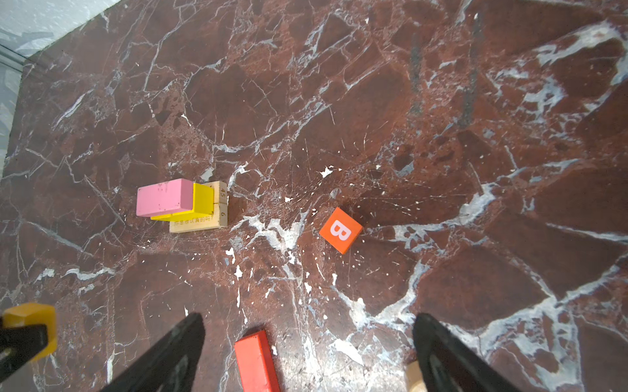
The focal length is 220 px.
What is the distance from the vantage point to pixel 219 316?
0.247m

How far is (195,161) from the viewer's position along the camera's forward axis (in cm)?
29.7

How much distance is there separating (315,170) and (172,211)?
5.89 inches

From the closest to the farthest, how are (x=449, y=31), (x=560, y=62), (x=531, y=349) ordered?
(x=531, y=349) < (x=560, y=62) < (x=449, y=31)

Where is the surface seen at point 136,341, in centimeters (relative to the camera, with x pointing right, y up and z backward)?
(-21.5, -17.1, -28.1)

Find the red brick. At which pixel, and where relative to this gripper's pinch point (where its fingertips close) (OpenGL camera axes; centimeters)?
(256, 363), offset (-4.5, -9.7, -11.6)

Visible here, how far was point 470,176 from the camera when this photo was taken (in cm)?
19.0

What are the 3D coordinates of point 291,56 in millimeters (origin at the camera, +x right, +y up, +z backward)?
(-18, 163, -272)

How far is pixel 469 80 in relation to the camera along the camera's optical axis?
0.202 metres

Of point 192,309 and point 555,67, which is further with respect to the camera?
point 192,309

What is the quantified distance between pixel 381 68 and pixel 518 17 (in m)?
0.118

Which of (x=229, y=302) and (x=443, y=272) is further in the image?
(x=229, y=302)

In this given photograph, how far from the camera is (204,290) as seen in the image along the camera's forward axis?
10.20 inches

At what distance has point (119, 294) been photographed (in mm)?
303

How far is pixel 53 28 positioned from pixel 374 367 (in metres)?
0.863

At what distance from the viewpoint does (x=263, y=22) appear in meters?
0.297

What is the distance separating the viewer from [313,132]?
9.69 inches

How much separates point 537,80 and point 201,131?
35.5 centimetres
